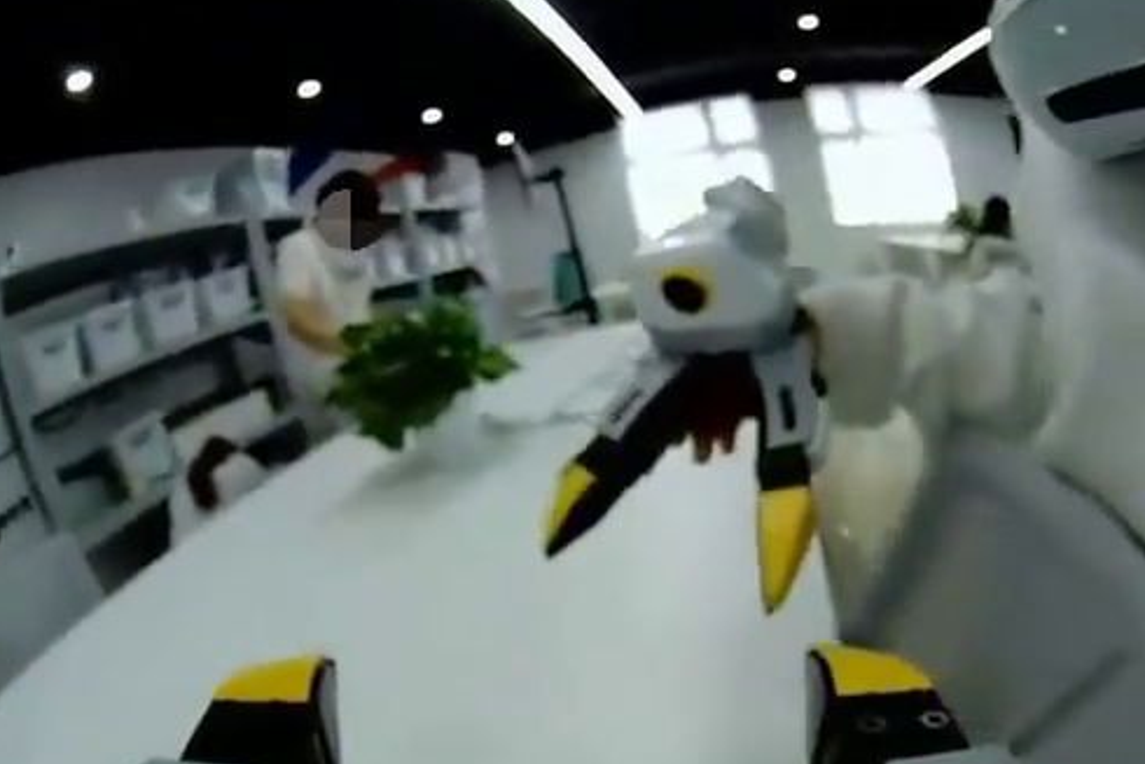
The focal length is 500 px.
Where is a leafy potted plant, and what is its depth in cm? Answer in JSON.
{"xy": [412, 370], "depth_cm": 81.0}
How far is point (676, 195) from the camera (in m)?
4.698
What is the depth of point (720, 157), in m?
4.424
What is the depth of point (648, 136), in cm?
459.4
